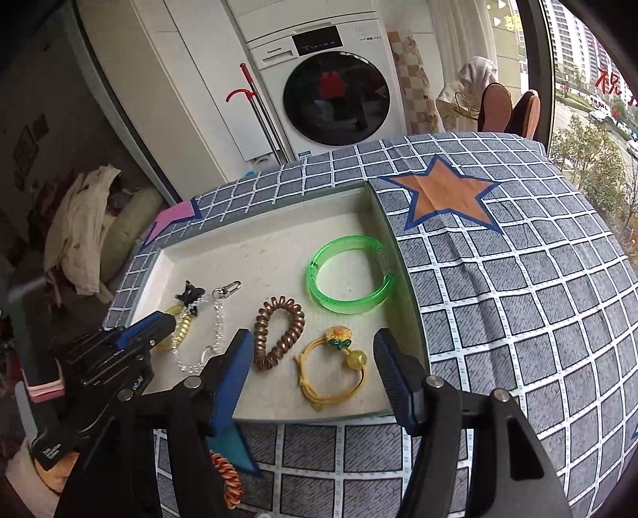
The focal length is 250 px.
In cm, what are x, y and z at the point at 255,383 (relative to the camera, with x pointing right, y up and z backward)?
(-4.4, -8.6, -17.3)

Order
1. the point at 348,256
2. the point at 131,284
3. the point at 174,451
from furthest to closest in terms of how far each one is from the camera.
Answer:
the point at 131,284
the point at 348,256
the point at 174,451

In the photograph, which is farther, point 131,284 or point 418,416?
point 131,284

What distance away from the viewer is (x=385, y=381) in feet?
0.302

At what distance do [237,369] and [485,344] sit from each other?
6.36 inches

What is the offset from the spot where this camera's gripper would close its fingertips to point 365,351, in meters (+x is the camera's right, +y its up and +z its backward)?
(0.037, -0.020, -0.036)

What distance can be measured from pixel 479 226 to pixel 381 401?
186 millimetres

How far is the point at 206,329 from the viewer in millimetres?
219

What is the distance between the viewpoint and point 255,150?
3.774ft

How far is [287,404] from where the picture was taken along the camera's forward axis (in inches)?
6.16

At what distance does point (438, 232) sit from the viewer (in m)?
0.209

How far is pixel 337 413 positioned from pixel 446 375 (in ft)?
0.253

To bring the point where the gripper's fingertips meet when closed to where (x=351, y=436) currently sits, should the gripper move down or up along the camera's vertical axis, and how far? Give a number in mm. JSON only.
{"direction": "down", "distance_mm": 70}

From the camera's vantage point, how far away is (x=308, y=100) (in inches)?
35.96

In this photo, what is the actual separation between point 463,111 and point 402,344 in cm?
86.8

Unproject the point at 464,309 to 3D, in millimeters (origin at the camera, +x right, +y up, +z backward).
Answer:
(116, -28, -159)

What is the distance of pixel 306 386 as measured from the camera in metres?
0.157

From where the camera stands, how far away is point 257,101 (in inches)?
30.32

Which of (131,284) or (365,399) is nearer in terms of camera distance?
(365,399)

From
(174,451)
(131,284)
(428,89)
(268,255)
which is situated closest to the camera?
(174,451)

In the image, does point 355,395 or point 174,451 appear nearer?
point 174,451

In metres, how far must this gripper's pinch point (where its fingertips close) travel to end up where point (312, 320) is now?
0.064

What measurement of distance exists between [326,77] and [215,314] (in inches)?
42.67

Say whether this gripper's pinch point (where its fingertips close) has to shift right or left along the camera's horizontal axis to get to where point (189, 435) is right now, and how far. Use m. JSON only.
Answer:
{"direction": "left", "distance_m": 0.035}

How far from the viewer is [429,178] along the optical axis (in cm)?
26.3

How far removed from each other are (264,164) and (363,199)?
1135 mm

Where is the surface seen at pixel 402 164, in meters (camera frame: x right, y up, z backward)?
(0.122, 0.146, -0.294)
